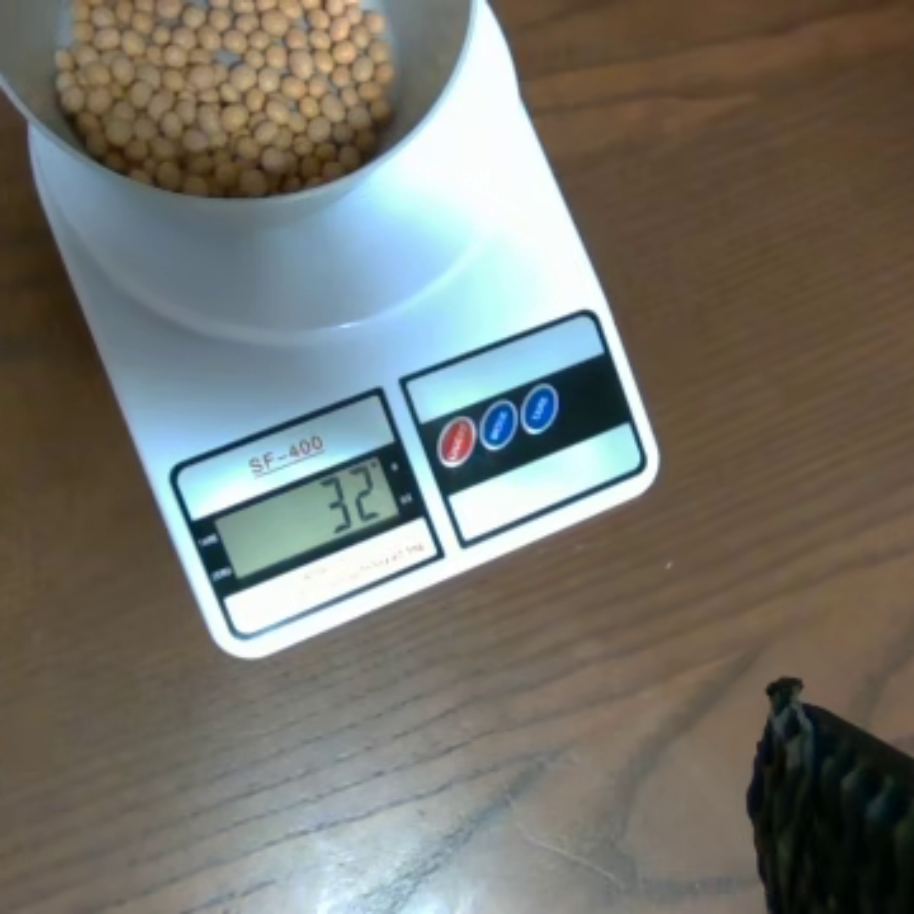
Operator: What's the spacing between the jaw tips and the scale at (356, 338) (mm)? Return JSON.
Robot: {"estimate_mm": 168}
